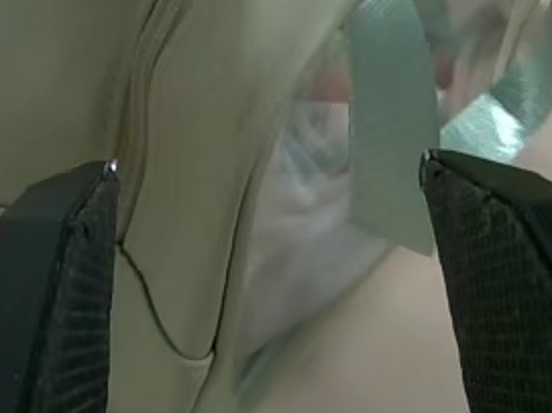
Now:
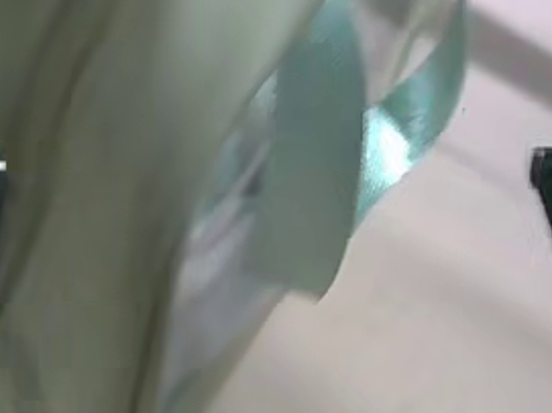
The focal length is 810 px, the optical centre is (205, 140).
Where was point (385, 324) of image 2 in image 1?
hidden
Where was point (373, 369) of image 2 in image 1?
hidden
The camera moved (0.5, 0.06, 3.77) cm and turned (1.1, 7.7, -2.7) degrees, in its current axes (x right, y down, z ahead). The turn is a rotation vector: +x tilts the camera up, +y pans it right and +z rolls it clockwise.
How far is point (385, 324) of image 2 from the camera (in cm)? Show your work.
Same point in image 1: hidden, so can't triangulate
Depth ~ 27.6 cm
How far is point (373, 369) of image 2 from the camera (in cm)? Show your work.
Same point in image 1: hidden, so can't triangulate
Depth ~ 25.9 cm
